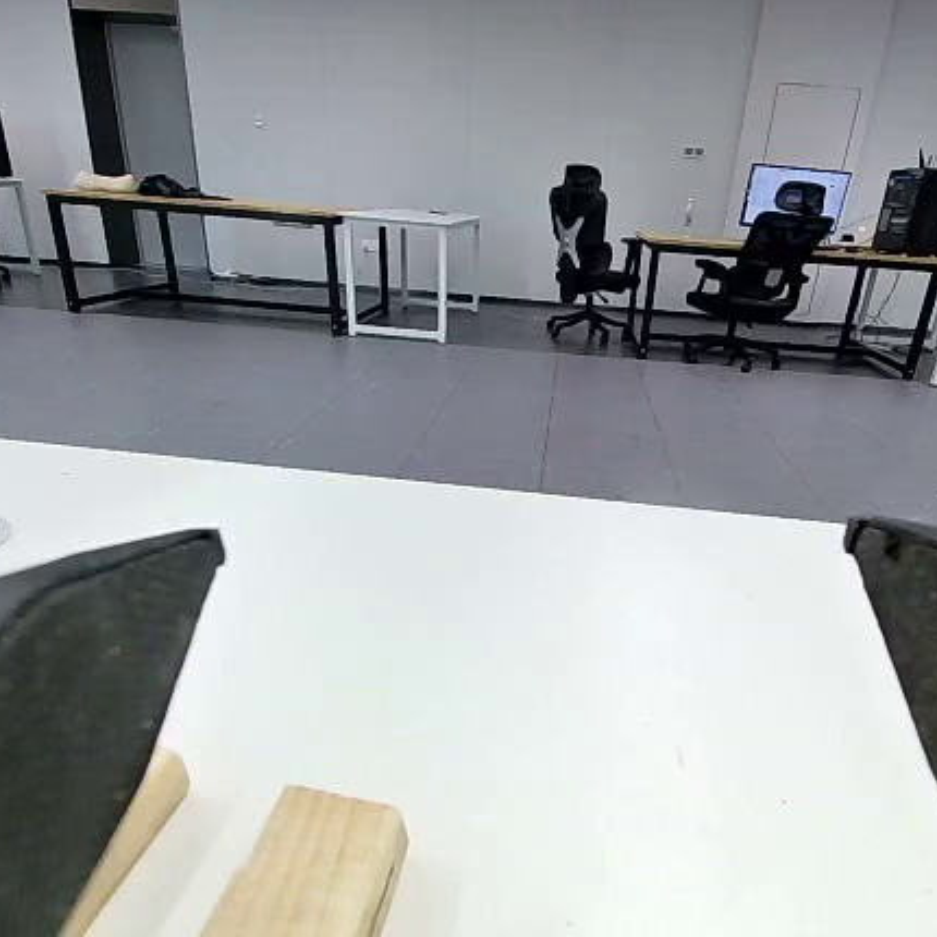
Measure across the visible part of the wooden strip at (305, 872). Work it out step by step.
Real span ≈ 3.8 cm
Edge pixels: (250, 860), (393, 891)
Span in pixels = √((393 - 250)² + (891 - 860)²) = 146 px
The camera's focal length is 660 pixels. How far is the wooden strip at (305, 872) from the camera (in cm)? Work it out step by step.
Depth = focal length · real span / span in pixels = 660 · 3.8 / 146 = 17.2 cm
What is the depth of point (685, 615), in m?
0.330
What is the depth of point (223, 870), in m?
0.198
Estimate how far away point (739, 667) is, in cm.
29.9
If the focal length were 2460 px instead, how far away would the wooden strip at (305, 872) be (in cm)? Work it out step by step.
Depth = focal length · real span / span in pixels = 2460 · 3.8 / 146 = 64.0 cm
